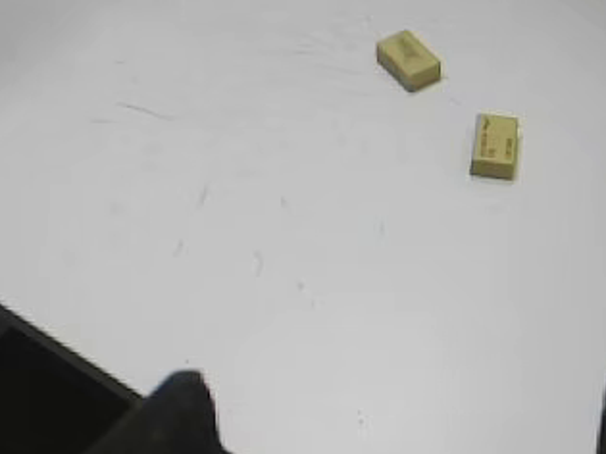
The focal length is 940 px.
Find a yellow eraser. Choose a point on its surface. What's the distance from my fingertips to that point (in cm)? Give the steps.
Where the fingertips would meet: pixel (414, 439), depth ≈ 12.1 cm
Yellow eraser: pixel (408, 60), depth ≈ 48.8 cm
Forward = object depth − fingertip depth = 48.8 − 12.1 = 36.7 cm
Right of the fingertips ≈ -0.7 cm
Down from the fingertips ≈ -11.9 cm
Straight-line distance = √(forward² + right² + down²) = √(36.7² + (-0.7)² + (-11.9)²) = 38.6 cm
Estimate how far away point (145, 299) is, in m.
0.40
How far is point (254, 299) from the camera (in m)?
0.41
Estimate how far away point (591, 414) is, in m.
0.38
